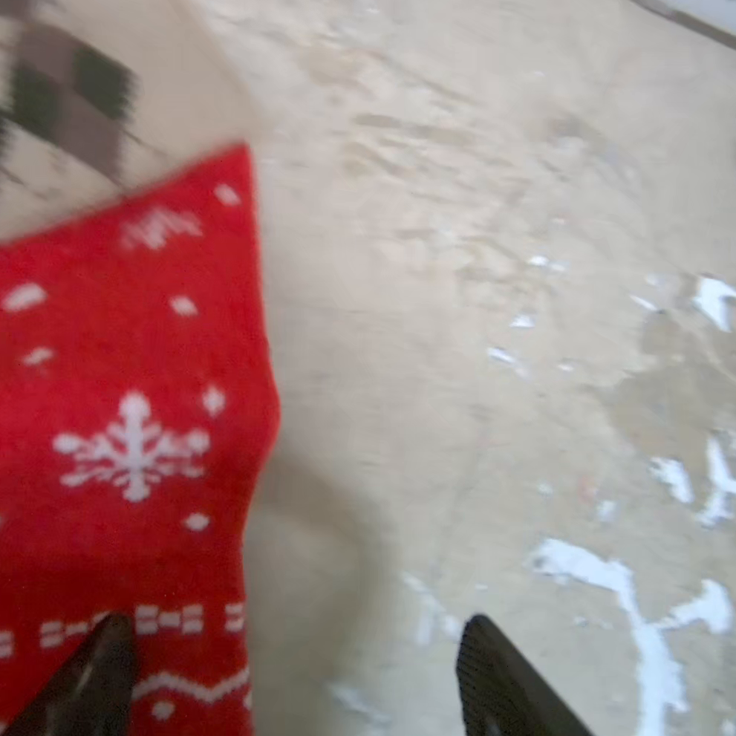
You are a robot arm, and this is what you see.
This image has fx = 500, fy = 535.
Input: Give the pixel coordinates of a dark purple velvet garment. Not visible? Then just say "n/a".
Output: n/a
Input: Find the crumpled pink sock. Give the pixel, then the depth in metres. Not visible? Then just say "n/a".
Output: n/a
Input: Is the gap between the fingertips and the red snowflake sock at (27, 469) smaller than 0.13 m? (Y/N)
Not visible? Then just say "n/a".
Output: Y
